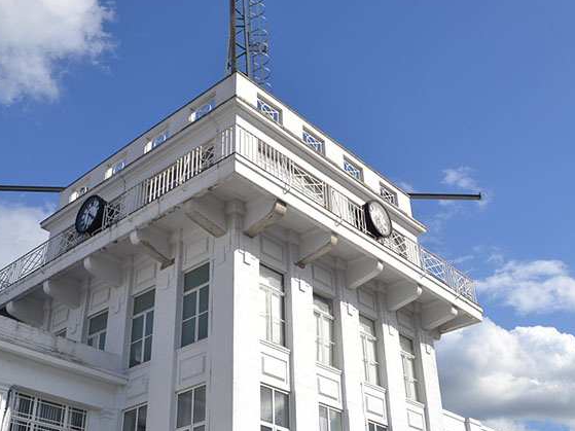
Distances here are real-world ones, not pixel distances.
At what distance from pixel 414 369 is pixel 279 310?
6.93m

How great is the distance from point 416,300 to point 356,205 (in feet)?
13.4

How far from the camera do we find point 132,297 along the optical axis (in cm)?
2092

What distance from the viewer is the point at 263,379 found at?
57.7 feet

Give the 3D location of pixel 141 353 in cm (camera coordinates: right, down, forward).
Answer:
(-414, 391, 1968)

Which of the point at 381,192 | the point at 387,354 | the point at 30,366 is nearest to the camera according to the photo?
the point at 30,366

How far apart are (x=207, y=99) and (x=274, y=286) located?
6.94 m

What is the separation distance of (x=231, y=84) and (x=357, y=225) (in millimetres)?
5993

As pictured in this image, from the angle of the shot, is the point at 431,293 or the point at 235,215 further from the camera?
the point at 431,293

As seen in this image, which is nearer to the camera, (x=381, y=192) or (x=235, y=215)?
(x=235, y=215)

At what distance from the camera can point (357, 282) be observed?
71.0ft

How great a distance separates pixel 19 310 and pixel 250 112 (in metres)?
10.6

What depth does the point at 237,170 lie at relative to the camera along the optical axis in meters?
17.8

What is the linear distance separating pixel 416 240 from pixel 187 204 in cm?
1171

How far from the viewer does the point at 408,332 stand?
2402 cm

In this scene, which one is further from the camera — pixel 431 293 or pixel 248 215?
pixel 431 293

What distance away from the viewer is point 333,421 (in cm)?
1920

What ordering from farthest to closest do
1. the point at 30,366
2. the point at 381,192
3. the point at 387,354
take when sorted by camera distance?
1. the point at 381,192
2. the point at 387,354
3. the point at 30,366

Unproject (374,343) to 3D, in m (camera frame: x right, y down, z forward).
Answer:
(2.79, 4.08, 22.43)

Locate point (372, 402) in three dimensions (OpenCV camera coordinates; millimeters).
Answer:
(2516, 5525, 20679)

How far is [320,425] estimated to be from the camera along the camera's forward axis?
1874 cm

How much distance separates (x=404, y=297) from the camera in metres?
23.1

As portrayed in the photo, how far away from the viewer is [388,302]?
76.6ft
